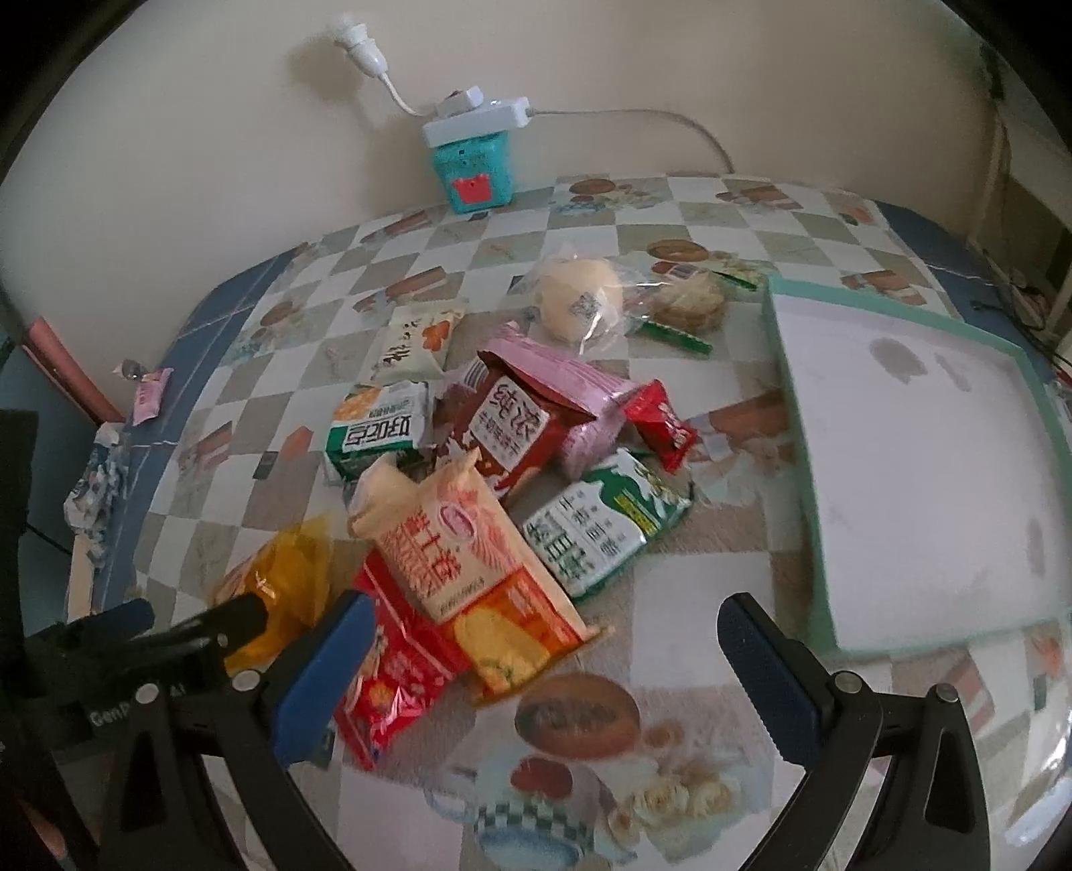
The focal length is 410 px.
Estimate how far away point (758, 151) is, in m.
0.341
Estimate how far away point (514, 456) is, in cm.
17.5
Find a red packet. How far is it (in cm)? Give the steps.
Location: (660, 427)
Edge pixels: (644, 440), (677, 415)
Size in the image = sqrt((677 - 644)^2 + (440 - 415)^2) = 41 px
Physical size: about 2.1 cm
Distance = focal length * physical size / size in the image = 410 * 2.1 / 41 = 21.0 cm
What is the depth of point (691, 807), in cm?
12.0
